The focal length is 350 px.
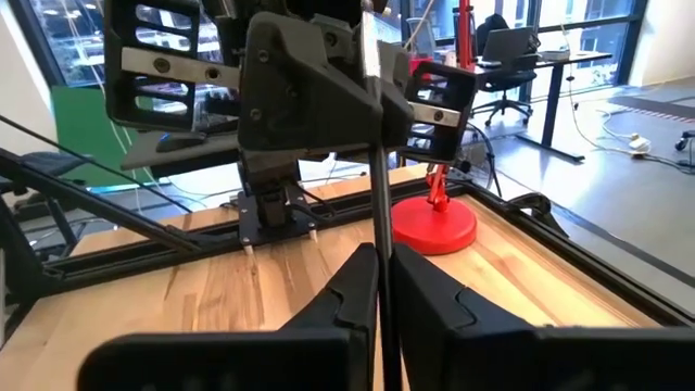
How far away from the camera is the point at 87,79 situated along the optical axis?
9.399ft

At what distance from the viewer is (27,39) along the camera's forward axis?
259.2cm

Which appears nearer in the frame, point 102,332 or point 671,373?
point 671,373

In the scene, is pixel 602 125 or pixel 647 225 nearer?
pixel 647 225

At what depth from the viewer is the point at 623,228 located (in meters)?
1.93

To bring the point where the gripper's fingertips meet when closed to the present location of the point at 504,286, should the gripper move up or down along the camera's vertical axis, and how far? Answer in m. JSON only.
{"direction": "down", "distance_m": 0.096}

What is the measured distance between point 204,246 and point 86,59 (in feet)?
10.50

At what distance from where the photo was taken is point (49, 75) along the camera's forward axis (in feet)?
8.89

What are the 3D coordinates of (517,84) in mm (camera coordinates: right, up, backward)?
(1606, 1111, -3453)

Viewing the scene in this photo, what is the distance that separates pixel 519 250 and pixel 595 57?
2795 mm

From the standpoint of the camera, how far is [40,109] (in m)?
2.60

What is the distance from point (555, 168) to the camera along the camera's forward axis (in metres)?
2.67

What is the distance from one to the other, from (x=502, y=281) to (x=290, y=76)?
1.360 feet

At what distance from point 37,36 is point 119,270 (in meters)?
3.17

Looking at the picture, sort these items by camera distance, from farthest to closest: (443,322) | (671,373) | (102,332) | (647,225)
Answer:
(647,225) > (102,332) > (443,322) > (671,373)

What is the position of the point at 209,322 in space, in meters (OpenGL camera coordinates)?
(-0.182, -0.157, -0.441)

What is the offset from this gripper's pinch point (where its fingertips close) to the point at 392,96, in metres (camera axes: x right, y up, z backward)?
(0.003, 0.053, -0.010)

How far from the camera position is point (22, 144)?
2402mm

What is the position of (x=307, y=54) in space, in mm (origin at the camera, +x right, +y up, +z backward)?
(-18, 57, -140)

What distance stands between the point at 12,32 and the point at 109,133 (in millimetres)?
936

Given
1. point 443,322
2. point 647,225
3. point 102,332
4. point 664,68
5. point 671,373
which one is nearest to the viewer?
point 671,373

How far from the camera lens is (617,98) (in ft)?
13.44

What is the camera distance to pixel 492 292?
0.44m

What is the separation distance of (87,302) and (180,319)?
0.530 ft

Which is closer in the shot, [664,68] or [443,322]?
[443,322]

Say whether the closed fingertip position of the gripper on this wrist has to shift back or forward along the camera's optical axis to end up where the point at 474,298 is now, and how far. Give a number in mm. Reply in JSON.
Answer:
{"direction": "back", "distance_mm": 38}

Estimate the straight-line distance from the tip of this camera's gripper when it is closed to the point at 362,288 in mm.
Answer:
36
